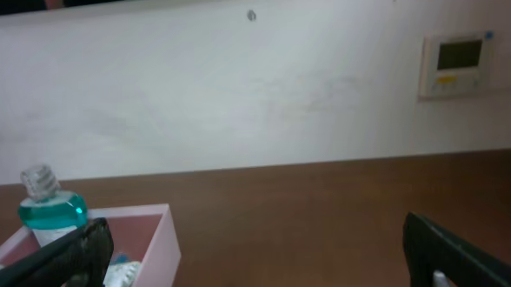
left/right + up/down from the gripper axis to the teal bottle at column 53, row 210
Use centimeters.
Move the gripper 23.9 cm to the left and 16.2 cm down.
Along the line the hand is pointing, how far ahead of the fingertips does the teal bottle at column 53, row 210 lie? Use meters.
0.198 m from the fingertips.
